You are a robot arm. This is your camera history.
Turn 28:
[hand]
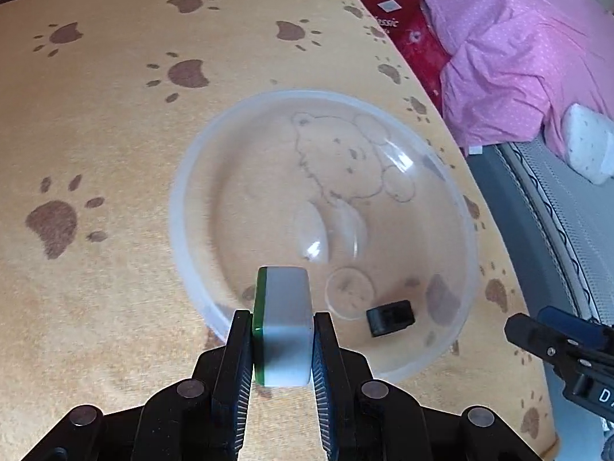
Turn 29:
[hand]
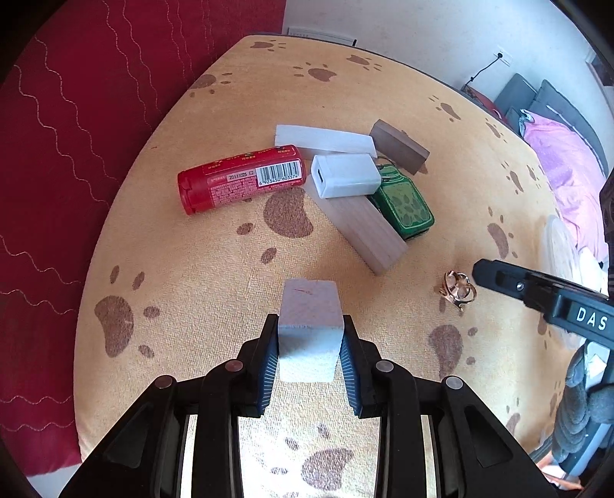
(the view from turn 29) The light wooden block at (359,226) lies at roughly 16.2 cm from the camera.
